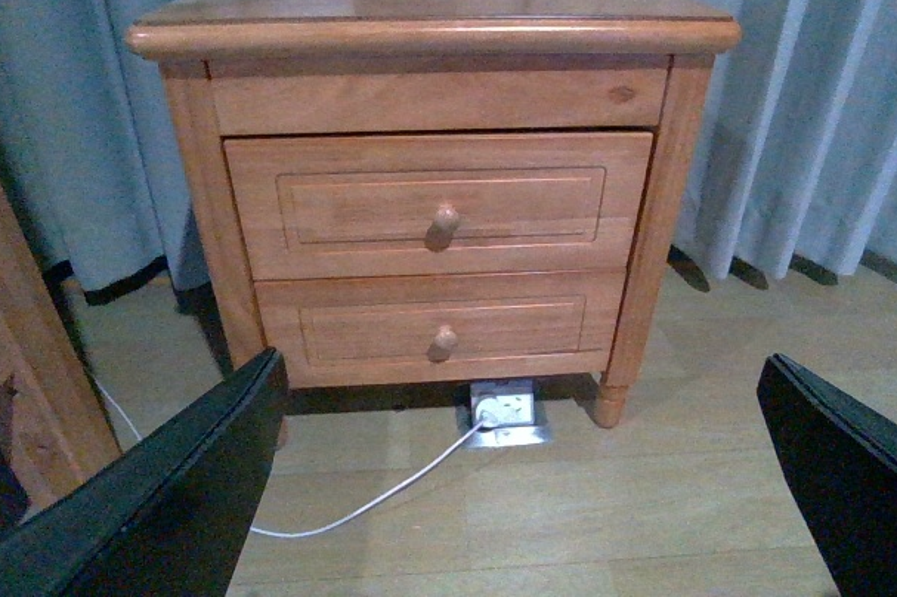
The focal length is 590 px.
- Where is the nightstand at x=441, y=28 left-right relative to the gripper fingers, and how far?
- 2.8 centimetres left
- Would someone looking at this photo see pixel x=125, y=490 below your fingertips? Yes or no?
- Yes
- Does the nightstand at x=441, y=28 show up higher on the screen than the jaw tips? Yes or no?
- Yes
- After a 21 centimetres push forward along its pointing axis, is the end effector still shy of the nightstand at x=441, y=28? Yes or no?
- Yes
